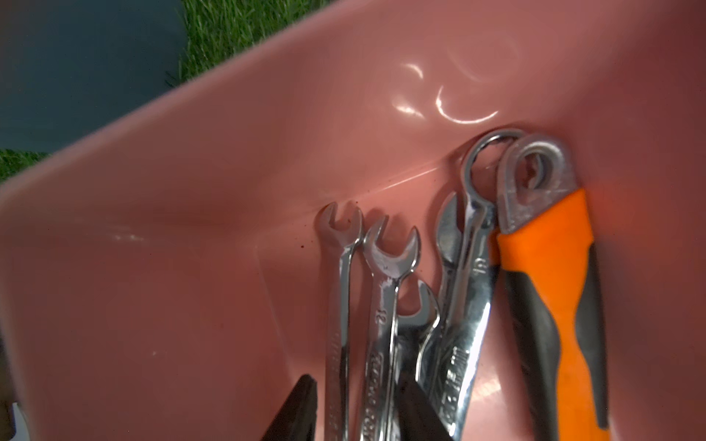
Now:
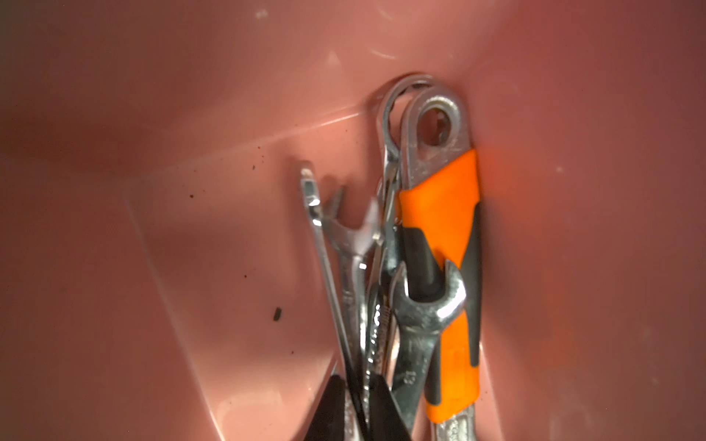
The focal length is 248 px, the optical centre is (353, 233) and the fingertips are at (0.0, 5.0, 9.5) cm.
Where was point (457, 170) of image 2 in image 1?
[564, 210]
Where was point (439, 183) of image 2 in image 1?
[543, 225]
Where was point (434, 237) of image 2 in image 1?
[542, 280]
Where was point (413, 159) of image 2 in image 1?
[513, 204]
